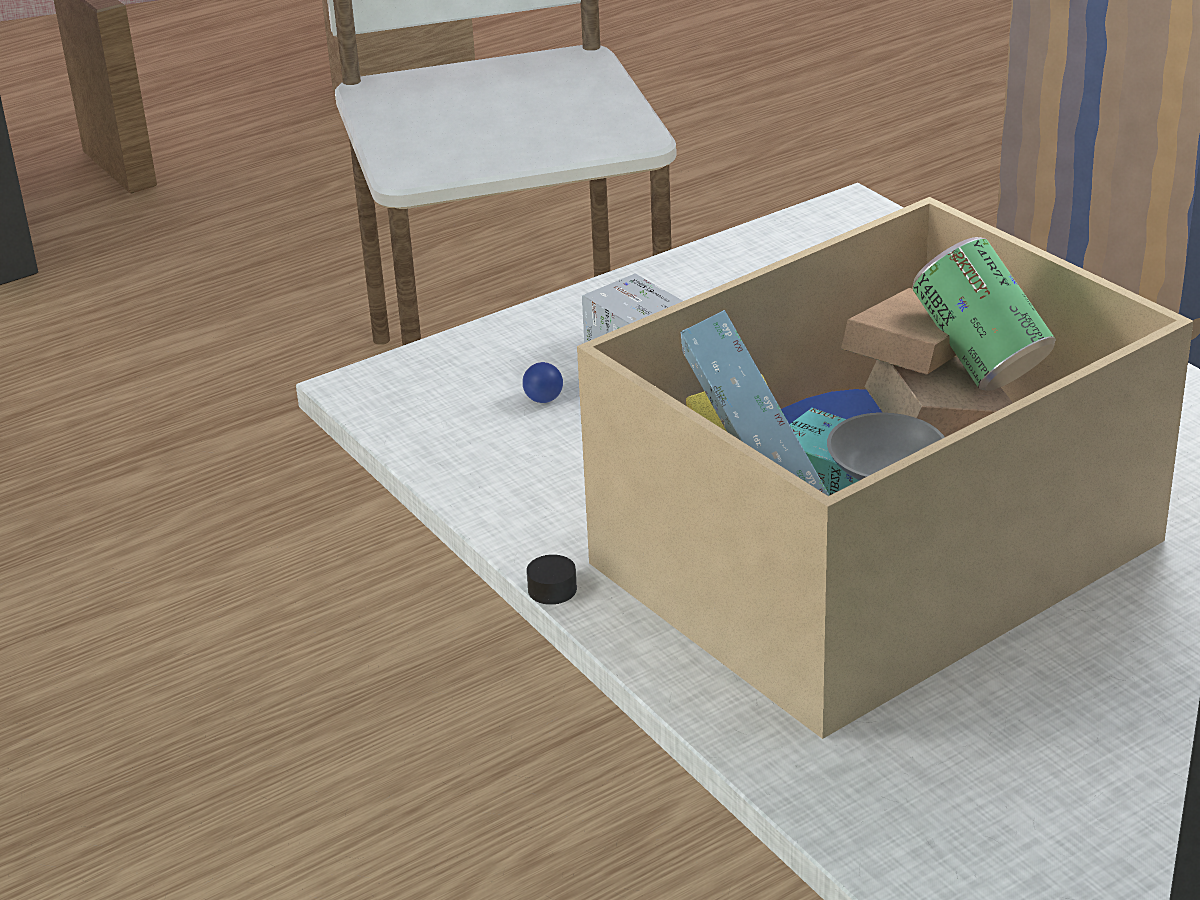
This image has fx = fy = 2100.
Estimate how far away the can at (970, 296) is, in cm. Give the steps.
Actual size: about 12.1 cm
Edge pixels: (940, 253), (1023, 373)
Apparent size = sqrt((1023 - 940)^2 + (373 - 253)^2) = 146 px
Depth = focal length * actual size / apparent size = 2100 * 12.1 / 146 = 174.0 cm
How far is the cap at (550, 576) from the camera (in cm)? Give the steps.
Actual size: about 4.4 cm
Edge pixels: (549, 555), (553, 604)
Apparent size = sqrt((553 - 549)^2 + (604 - 555)^2) = 49 px
Depth = focal length * actual size / apparent size = 2100 * 4.4 / 49 = 188.6 cm
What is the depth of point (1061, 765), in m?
1.588
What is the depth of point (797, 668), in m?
1.616
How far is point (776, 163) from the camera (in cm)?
395.5
